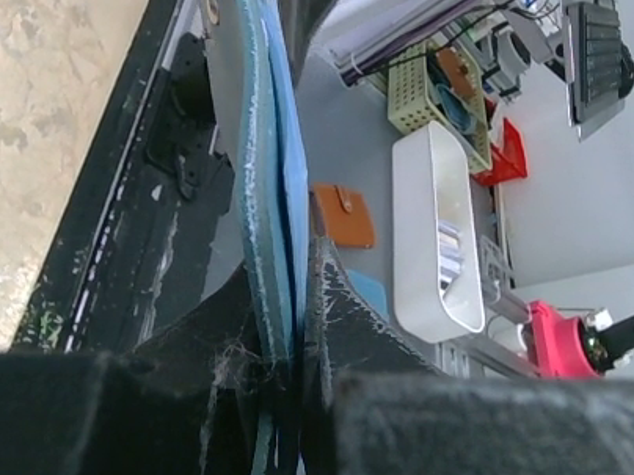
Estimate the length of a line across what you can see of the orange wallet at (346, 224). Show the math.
Actual size ≈ 8.3 cm
Edges: (336, 185), (353, 247)
Apparent size = √((353 - 336)² + (247 - 185)²) = 64 px
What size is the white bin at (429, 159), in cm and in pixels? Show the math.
Actual size ≈ 32.4 cm
Edges: (419, 130), (442, 341)
Apparent size = √((442 - 419)² + (341 - 130)²) = 212 px
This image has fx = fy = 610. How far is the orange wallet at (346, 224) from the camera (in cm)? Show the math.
Distance from the camera = focal length · actual size / apparent size = 610 · 8.3 / 64 = 79.1 cm
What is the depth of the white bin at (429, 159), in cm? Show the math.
Distance from the camera = focal length · actual size / apparent size = 610 · 32.4 / 212 = 93.2 cm
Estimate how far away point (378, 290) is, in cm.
78.1
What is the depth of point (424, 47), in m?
1.07
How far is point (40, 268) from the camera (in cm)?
49.0
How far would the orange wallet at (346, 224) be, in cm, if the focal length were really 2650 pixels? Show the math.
Distance from the camera = focal length · actual size / apparent size = 2650 · 8.3 / 64 = 343.7 cm
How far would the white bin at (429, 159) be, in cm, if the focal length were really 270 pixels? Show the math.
Distance from the camera = focal length · actual size / apparent size = 270 · 32.4 / 212 = 41.3 cm
